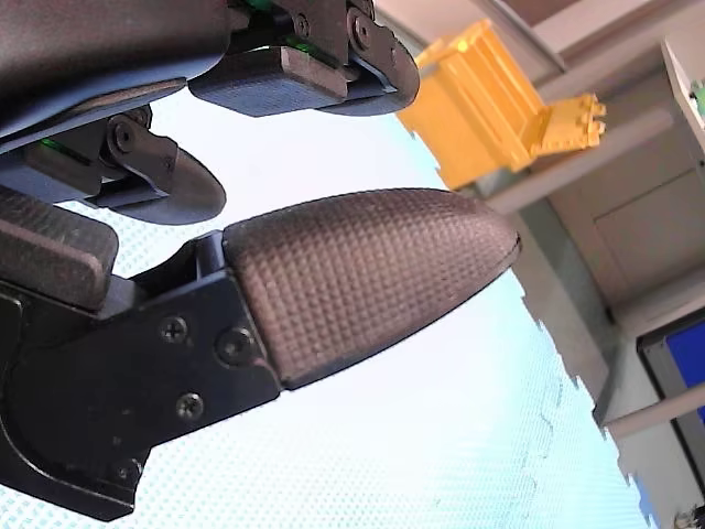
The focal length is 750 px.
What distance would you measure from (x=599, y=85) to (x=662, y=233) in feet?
1.857

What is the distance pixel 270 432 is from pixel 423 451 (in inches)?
3.86

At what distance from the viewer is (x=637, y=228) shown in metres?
2.316

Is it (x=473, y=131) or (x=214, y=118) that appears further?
(x=473, y=131)

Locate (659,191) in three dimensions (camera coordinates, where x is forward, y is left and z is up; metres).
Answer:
(2.201, -1.164, 0.370)

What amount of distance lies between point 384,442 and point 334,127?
182mm

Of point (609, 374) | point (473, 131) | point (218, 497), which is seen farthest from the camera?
point (609, 374)

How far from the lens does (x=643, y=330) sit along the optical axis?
2489 mm

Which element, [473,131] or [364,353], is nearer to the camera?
[364,353]

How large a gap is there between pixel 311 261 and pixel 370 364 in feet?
0.905

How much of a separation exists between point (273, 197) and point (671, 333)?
246.3 centimetres

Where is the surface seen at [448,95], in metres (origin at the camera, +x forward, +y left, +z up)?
(1.531, -0.296, 0.444)

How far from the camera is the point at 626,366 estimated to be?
2387mm

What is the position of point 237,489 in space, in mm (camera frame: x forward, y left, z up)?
(272, 28, -70)

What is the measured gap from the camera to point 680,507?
91.30 inches

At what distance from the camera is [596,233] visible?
241.2 cm

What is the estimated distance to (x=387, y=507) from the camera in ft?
1.069

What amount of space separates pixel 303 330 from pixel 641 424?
1.911 m

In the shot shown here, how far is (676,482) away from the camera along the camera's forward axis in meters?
2.366

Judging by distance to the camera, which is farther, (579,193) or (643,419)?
(579,193)

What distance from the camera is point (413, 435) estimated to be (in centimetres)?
35.9

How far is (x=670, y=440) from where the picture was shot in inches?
95.92

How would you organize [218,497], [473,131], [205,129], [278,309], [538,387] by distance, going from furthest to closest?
[473,131] → [538,387] → [205,129] → [218,497] → [278,309]
